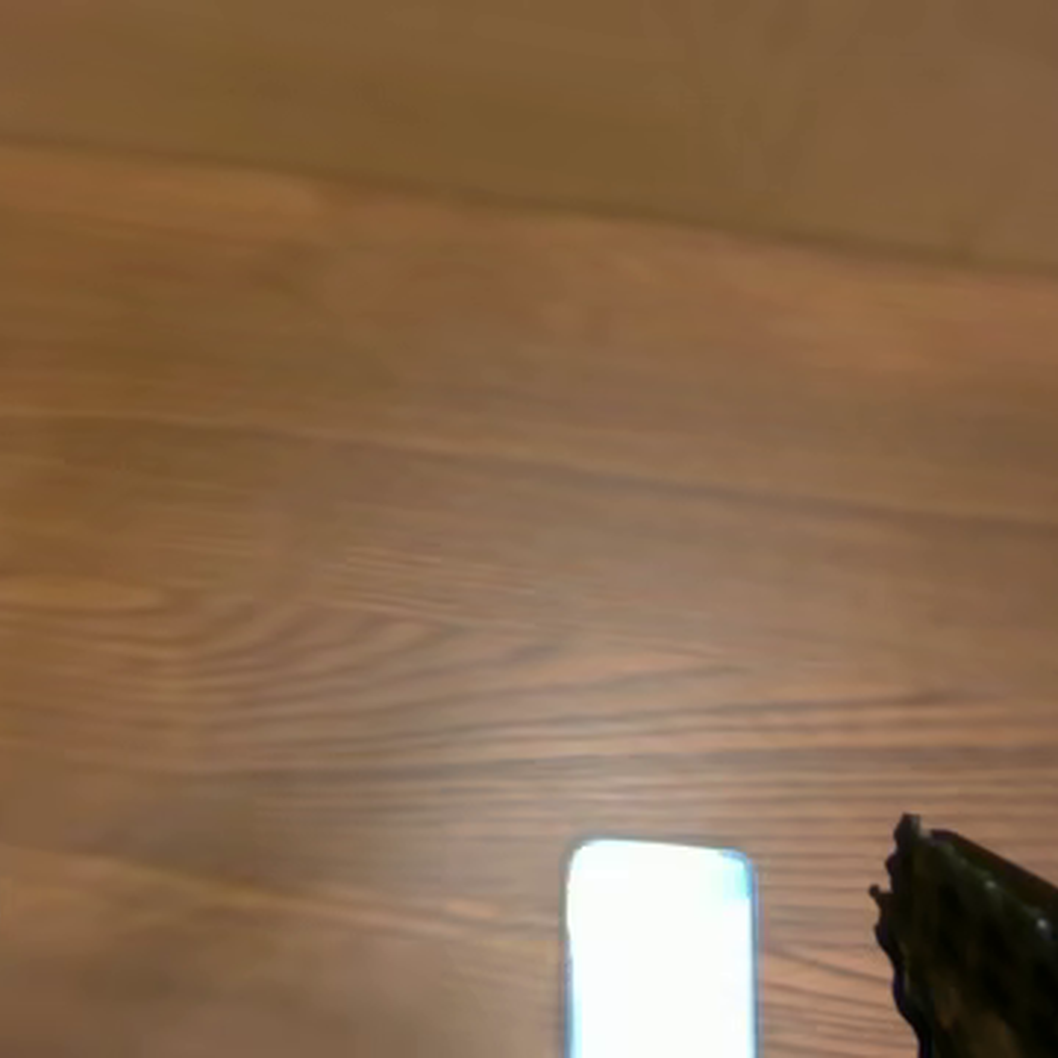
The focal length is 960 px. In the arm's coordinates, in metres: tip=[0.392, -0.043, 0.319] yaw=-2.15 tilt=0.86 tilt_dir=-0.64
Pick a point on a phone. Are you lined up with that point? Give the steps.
Phone: pixel (659, 897)
Where the gripper would land if it went straight down: (385, 916)
Error right in the picture: about 0.118 m
Error up in the picture: about 0.008 m
Picture right, in the arm's axes = (cos(yaw), sin(yaw)) = (cos(-2.15), sin(-2.15)) = (-0.547, -0.837)
Picture up, in the arm's axes = (-sin(yaw), cos(yaw)) = (0.837, -0.547)
Move = error right * picture right + error up * picture up = 0.118 * (-0.547, -0.837) + 0.008 * (0.837, -0.547) = (-0.058, -0.103) m
New position = tip + move = (0.392, -0.043) + (-0.058, -0.103) = (0.334, -0.146) m
Distance to move = sqrt((-0.058)^2 + (-0.103)^2) = 0.118 m
Lined up (within 0.02 m)? 0.118 >= 0.02, so no
